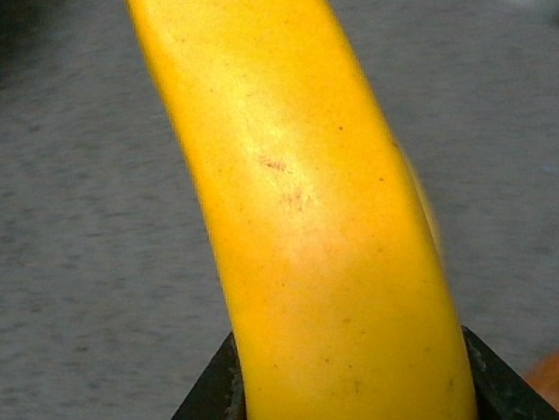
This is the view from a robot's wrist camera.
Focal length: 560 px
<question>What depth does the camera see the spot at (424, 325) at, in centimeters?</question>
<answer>7.4 cm or so.</answer>
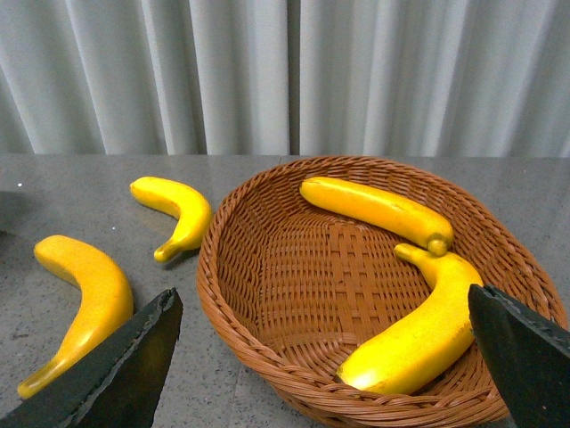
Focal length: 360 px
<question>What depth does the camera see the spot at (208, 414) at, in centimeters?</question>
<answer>23.2 cm or so.</answer>
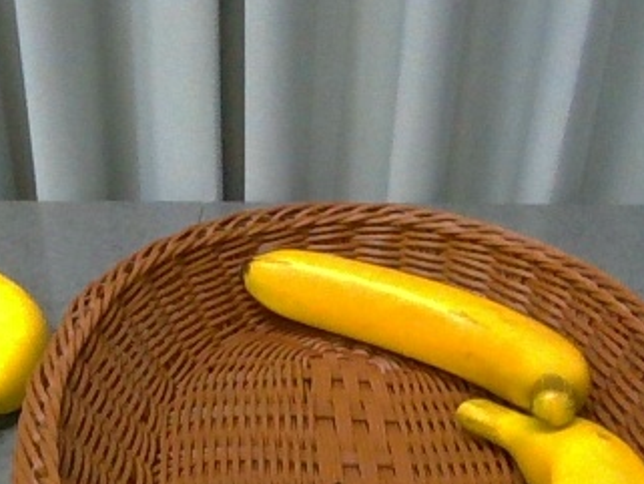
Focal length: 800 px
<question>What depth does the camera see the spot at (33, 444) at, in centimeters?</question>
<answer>25.2 cm or so.</answer>
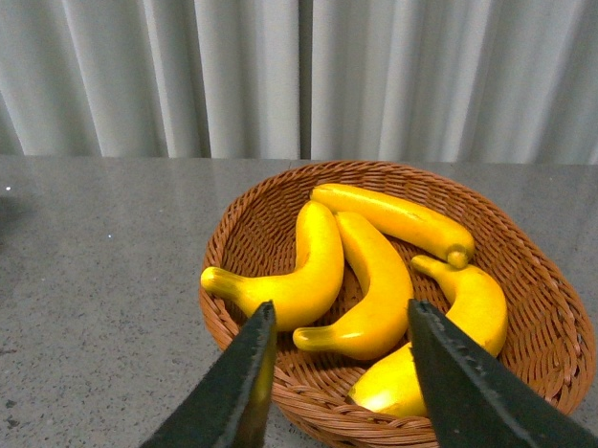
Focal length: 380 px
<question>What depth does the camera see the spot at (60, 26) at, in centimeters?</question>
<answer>59.2 cm or so.</answer>
